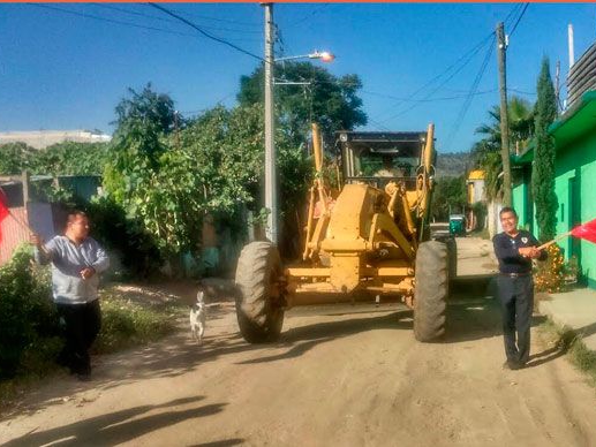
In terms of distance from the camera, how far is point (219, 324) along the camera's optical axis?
1081cm

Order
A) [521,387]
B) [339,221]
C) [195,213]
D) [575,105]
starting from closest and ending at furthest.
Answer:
[521,387] → [339,221] → [575,105] → [195,213]

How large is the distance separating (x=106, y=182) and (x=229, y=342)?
621 centimetres

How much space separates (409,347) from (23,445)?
498 centimetres

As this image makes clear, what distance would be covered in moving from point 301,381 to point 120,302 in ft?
15.2

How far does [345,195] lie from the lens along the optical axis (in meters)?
9.35

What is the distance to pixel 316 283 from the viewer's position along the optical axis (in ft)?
29.5

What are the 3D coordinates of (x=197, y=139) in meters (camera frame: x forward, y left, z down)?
(21.48, 3.23, -2.70)

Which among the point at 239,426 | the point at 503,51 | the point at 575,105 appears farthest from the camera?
the point at 503,51

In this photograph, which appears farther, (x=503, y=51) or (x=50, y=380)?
(x=503, y=51)

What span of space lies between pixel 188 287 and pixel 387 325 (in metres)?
5.56

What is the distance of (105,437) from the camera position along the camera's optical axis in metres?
5.45

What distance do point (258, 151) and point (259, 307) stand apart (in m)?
12.3

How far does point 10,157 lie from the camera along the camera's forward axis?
22.1 m

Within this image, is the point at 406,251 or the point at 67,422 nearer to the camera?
the point at 67,422

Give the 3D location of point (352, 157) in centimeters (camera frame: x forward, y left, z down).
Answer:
(1146, -93, -114)

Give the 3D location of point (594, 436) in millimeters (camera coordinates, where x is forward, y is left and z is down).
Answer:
(5421, -2400, 1723)

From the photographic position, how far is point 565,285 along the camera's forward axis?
46.0 feet

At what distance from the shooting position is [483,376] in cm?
728

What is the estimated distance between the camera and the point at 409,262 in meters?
10.3

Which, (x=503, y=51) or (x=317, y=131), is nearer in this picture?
(x=317, y=131)

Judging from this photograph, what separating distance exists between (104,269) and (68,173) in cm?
1611

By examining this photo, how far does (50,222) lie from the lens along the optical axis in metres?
11.5
